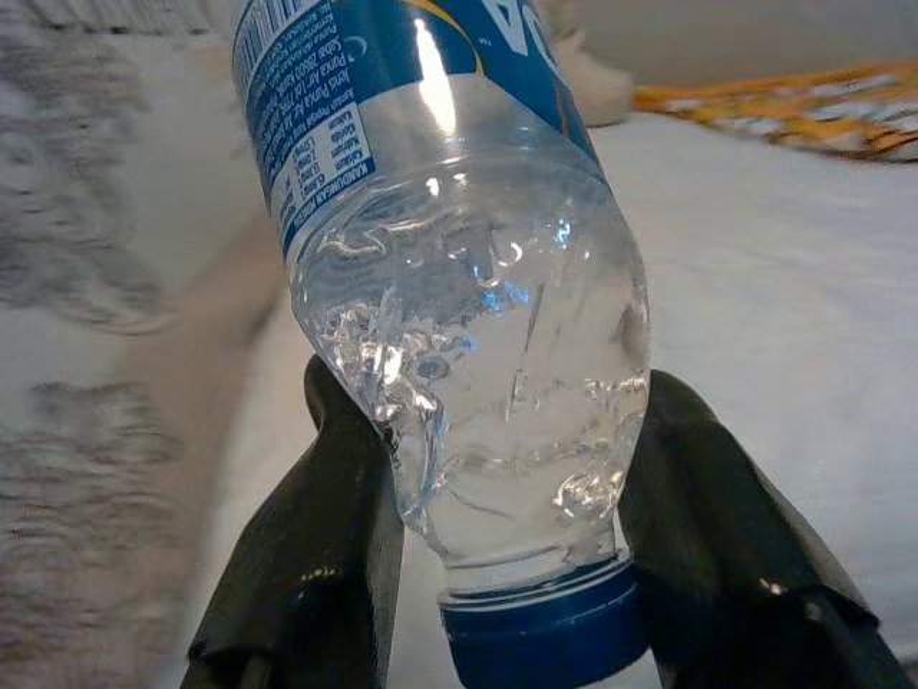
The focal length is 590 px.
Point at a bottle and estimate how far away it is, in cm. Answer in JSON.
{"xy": [461, 251], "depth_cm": 8.6}
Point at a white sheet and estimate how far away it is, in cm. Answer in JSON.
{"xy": [789, 355], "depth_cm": 43.1}
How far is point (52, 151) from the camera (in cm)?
35.0
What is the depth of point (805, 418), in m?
0.37
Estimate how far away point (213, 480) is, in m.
0.35
